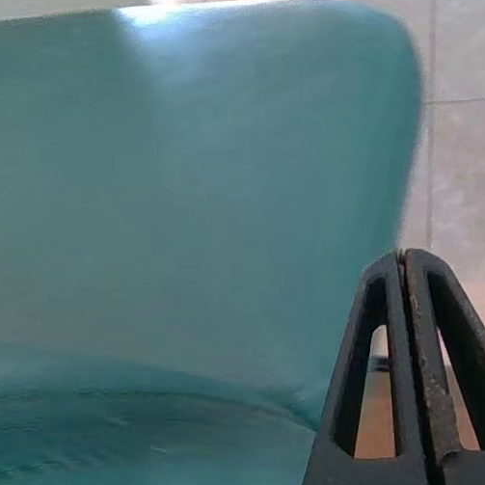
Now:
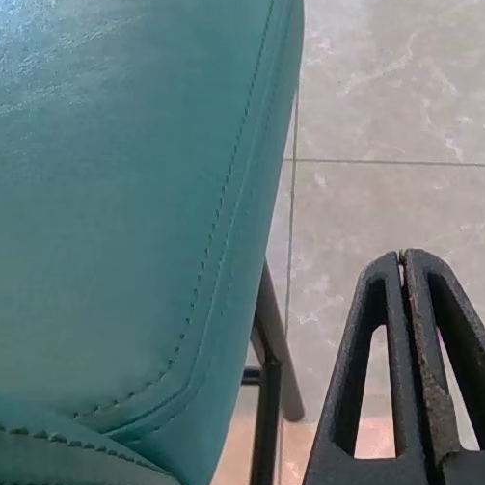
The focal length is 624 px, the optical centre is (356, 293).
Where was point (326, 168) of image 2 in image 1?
[460, 107]
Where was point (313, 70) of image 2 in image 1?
[446, 27]
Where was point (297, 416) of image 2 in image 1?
hidden
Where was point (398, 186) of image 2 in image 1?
out of view
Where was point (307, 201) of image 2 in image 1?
[443, 135]
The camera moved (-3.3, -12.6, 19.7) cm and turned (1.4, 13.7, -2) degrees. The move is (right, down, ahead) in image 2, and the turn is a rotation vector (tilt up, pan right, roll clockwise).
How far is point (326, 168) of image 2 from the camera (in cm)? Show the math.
Same point in image 1: (460, 107)
Lens distortion: small
Corrected for the turn = (460, 107) rotated by (-1.4, -13.7, 2) degrees = (316, 127)
Shift in y = 127 - 168 = -41 px
Pixels from centre = 127 - 293 = -166 px
Depth = (focal length × move down - pixels from centre × move ahead) / shift = (624 × (-12.6) - (-166) × 19.7) / (-41) = (-7862.4 - (-3270.2)) / (-41) = -4592.2 / (-41) = 112.0 cm
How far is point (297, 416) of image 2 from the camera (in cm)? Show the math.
Same point in image 1: hidden, so can't triangulate
Depth by eye ≈ 81.0 cm
